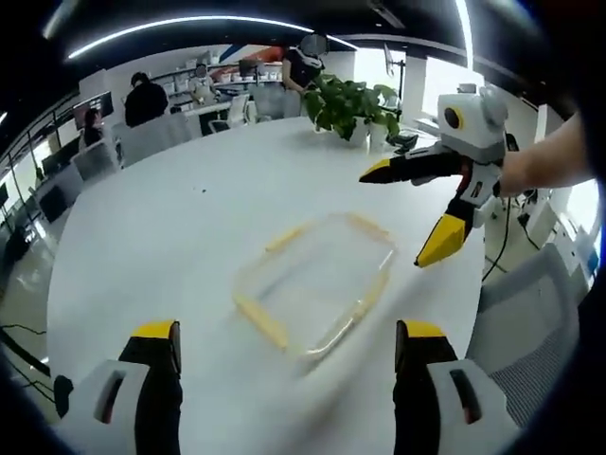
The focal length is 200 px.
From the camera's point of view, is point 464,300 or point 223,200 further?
point 223,200

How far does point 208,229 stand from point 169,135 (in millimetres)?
1086

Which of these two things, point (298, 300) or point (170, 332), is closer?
point (170, 332)

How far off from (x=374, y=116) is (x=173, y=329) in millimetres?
794

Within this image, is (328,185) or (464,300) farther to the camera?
(328,185)

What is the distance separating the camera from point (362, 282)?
25.8 centimetres

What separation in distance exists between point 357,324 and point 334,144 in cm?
67.9

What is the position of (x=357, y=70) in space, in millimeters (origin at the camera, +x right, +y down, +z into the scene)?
(1450, -3926, 3615)

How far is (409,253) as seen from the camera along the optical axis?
29.9 cm

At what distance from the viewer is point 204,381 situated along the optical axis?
0.492ft

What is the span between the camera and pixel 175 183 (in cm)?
48.0

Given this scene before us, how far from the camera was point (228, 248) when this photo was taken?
301 millimetres

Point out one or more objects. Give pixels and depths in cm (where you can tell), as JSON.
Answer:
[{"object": "clear plastic food container", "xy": [317, 281]}, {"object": "potted plant", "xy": [350, 100], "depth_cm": 58.7}, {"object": "white round table", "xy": [161, 218], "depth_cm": 35.9}]

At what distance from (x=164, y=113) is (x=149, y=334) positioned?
8.605 ft

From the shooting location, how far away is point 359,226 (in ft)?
1.146

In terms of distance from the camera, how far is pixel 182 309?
0.215 meters

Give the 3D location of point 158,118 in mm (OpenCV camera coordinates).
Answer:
(-857, -686, 857)

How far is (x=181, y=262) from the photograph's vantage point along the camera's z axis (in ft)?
0.903
